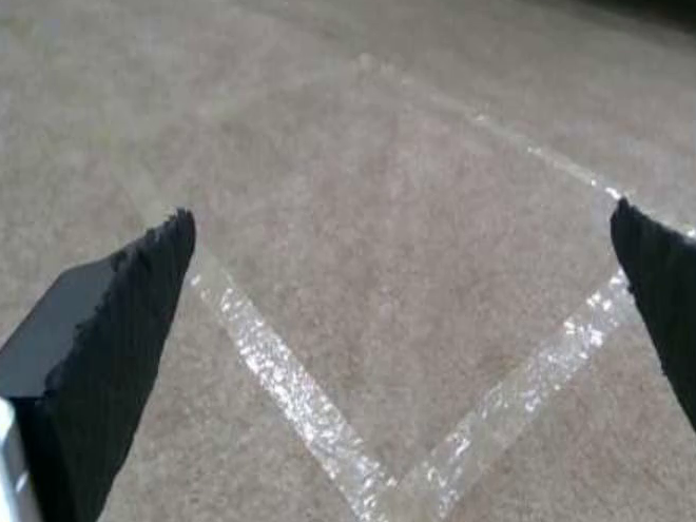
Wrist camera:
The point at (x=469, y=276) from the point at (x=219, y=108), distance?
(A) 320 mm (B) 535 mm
(B)
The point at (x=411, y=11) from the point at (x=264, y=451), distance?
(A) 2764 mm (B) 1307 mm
(B)
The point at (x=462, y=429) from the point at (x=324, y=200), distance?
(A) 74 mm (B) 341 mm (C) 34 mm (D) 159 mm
(B)
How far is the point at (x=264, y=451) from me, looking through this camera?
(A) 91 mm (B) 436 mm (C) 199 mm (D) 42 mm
(B)
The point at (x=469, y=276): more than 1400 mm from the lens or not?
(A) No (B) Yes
(A)
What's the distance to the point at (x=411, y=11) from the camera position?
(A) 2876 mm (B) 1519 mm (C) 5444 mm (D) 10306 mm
(B)
